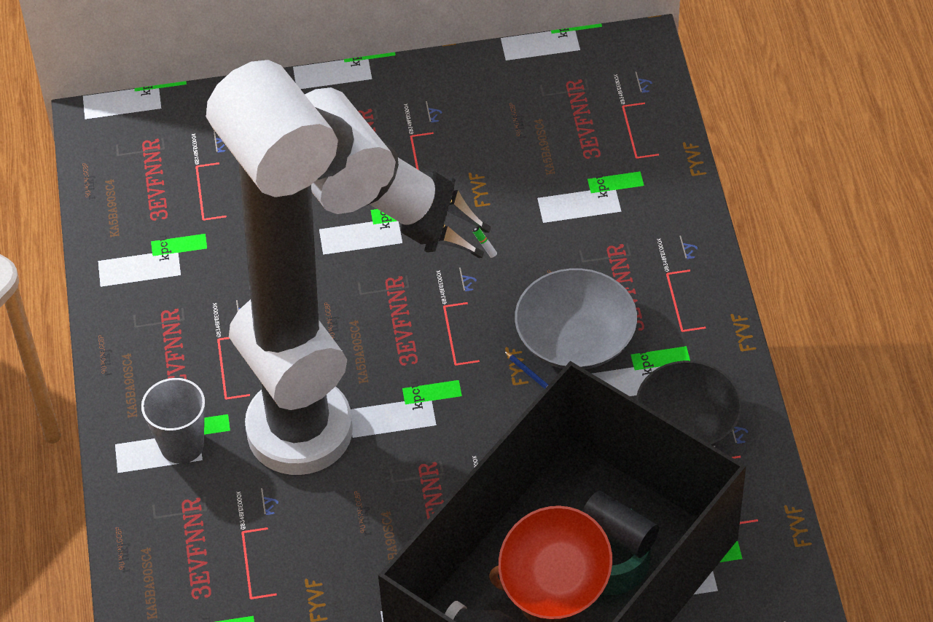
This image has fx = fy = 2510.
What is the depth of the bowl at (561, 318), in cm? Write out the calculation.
Actual size ≈ 16.0 cm
Edge pixels: (514, 318), (636, 318)
Apparent size = 636 - 514 = 122 px
Depth = focal length × actual size / apparent size = 2510 × 16.0 / 122 = 329.2 cm
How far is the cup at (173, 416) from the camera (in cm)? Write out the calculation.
Actual size ≈ 10.9 cm
Edge pixels: (173, 378), (173, 462)
Apparent size = 462 - 378 = 84 px
Depth = focal length × actual size / apparent size = 2510 × 10.9 / 84 = 325.7 cm
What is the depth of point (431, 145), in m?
3.530
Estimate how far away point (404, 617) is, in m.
2.959
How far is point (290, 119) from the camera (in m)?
2.718
